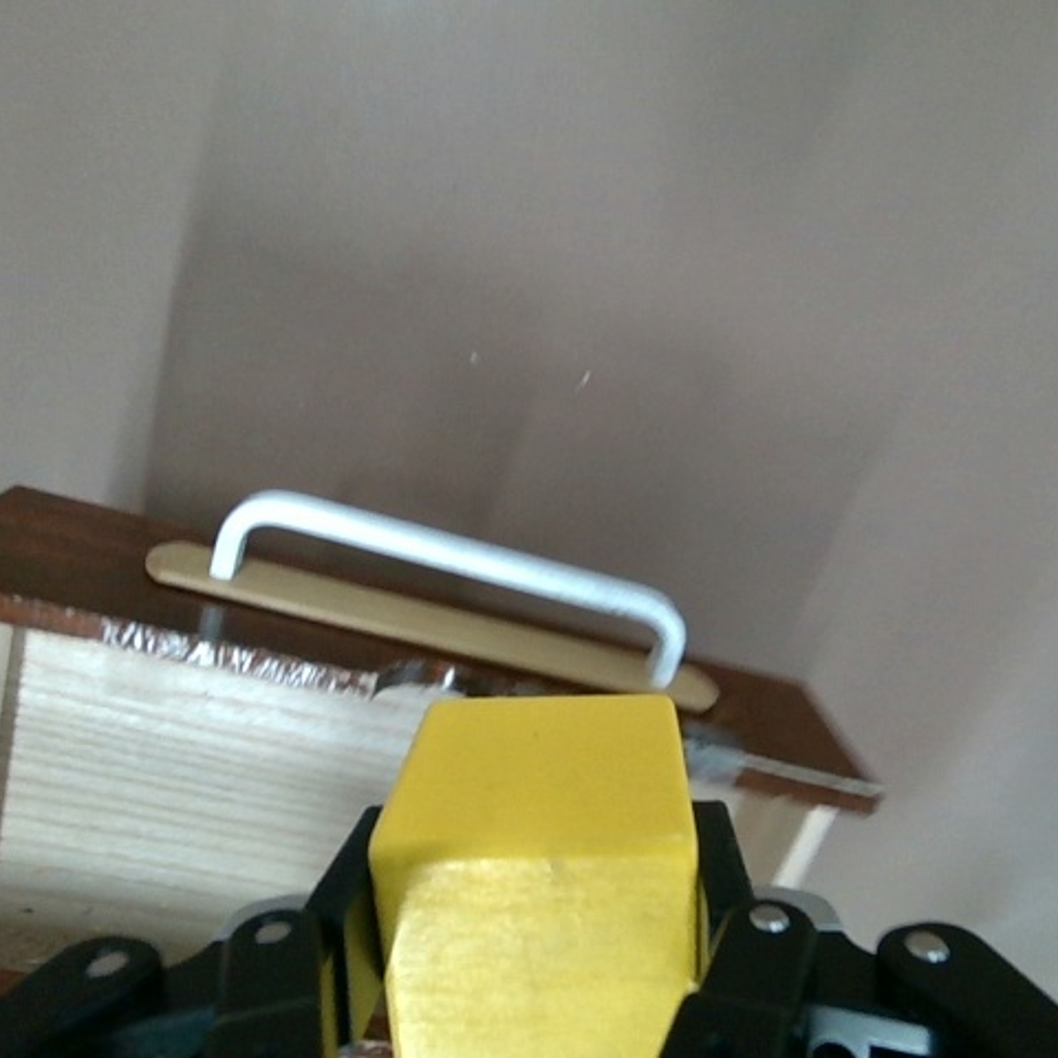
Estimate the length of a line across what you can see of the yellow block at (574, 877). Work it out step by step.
Real size ≈ 4.7 cm
Edges: (376, 883), (695, 874)
Apparent size = √((695 − 376)² + (883 − 874)²) = 319 px
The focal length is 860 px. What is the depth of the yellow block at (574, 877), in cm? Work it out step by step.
Depth = focal length × real size ÷ apparent size = 860 × 4.7 ÷ 319 = 12.7 cm
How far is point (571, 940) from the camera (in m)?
0.126
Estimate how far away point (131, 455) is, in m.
0.406
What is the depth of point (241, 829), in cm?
35.0
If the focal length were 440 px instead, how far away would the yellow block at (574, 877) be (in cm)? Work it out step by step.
Depth = focal length × real size ÷ apparent size = 440 × 4.7 ÷ 319 = 6.5 cm
